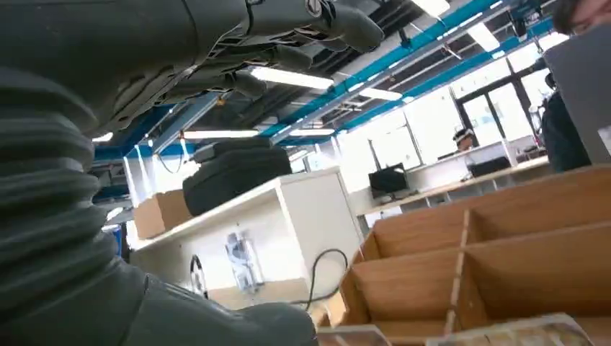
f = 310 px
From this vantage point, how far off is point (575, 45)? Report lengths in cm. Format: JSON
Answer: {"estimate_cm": 28.2}
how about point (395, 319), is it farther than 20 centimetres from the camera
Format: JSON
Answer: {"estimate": true}
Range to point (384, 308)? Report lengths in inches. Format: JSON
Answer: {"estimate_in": 10.9}
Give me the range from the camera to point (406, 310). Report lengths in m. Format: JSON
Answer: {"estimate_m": 0.264}
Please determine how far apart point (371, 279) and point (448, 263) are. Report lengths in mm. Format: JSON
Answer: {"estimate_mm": 71}
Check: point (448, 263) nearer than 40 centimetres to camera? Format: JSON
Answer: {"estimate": true}
